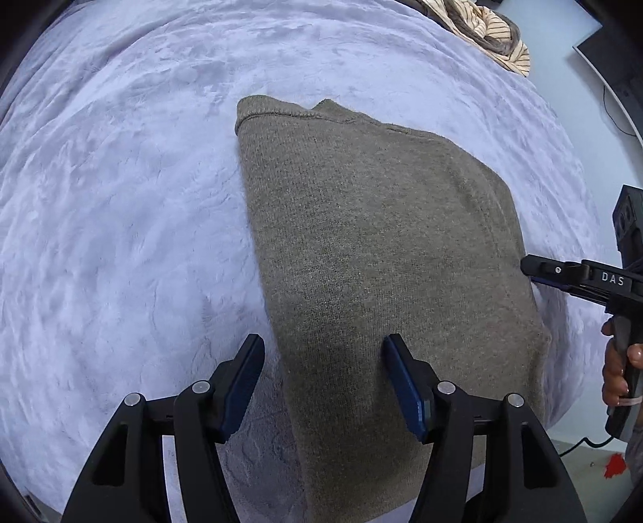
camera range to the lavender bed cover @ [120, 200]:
14.1cm.
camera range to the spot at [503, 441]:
4.7cm.
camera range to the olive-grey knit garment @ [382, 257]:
11.9cm.
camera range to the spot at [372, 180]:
13.2cm.
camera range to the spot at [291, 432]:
13.2cm.
